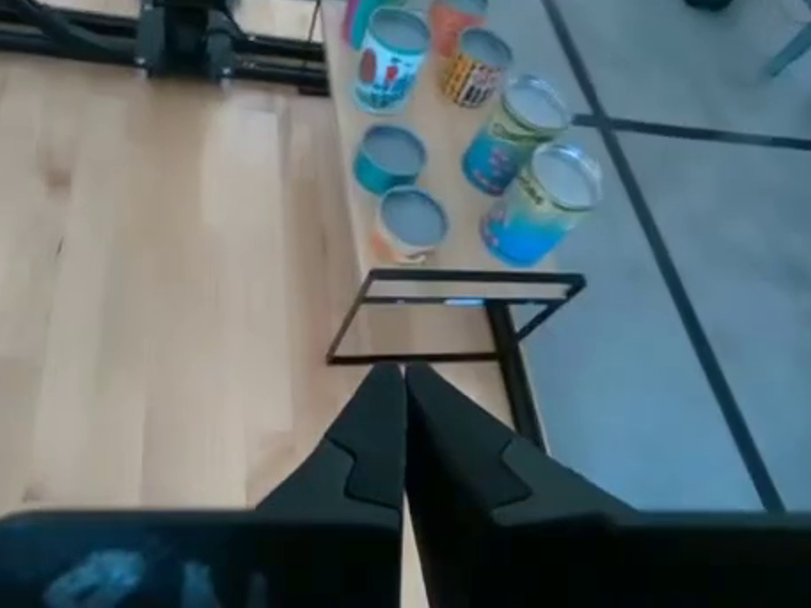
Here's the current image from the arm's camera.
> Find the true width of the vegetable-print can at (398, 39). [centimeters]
5.7 cm, roughly.
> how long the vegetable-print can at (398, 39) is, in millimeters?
That's around 100 mm.
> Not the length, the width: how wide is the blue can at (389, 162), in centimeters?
About 6.0 cm, judging by the image.
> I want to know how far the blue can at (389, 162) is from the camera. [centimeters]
Approximately 52.3 cm.
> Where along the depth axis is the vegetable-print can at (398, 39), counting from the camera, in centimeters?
Roughly 53.6 cm from the viewpoint.
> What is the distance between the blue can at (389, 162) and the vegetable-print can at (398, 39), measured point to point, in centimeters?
They're about 12.0 cm apart.
